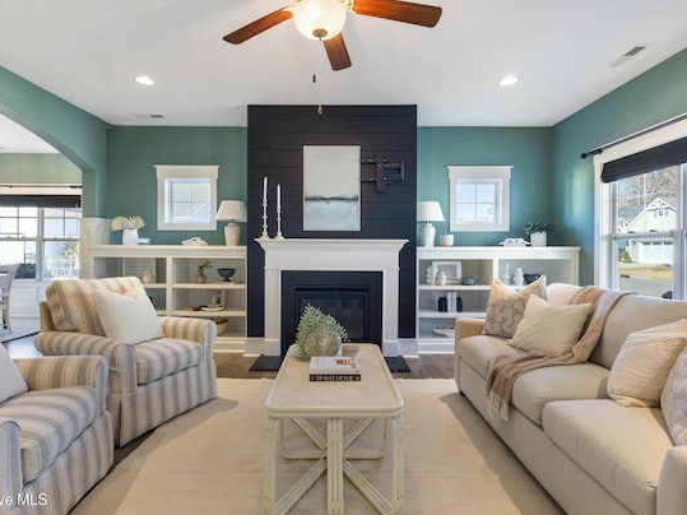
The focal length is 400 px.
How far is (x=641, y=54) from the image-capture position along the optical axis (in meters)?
3.07

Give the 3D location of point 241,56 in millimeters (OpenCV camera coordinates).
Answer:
(-811, -1598, 3140)

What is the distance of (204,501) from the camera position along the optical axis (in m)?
1.84

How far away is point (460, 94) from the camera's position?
3.92 meters

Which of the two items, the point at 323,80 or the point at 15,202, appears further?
the point at 15,202

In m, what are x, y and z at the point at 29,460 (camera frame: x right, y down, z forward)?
(-1.14, 0.74, 1.45)

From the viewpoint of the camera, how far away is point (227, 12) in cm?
254

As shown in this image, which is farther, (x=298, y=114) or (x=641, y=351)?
(x=298, y=114)

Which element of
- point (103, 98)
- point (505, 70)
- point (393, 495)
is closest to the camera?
point (393, 495)

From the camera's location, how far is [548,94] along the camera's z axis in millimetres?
3911

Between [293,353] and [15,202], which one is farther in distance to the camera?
[15,202]

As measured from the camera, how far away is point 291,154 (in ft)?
14.0

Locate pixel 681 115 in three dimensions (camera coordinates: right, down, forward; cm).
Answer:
(254, -107, 300)

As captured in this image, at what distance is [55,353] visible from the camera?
2506 mm

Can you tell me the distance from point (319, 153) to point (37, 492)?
11.6ft

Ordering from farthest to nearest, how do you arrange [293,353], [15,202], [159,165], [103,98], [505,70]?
1. [15,202]
2. [159,165]
3. [103,98]
4. [505,70]
5. [293,353]

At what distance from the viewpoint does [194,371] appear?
2851 mm

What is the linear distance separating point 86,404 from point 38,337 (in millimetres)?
1030

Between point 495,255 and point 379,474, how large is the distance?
10.2 ft

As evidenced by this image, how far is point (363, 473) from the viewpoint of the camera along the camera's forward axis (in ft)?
6.72

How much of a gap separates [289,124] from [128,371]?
9.58 feet

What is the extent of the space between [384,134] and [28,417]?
3720 millimetres

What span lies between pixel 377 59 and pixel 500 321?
227 cm
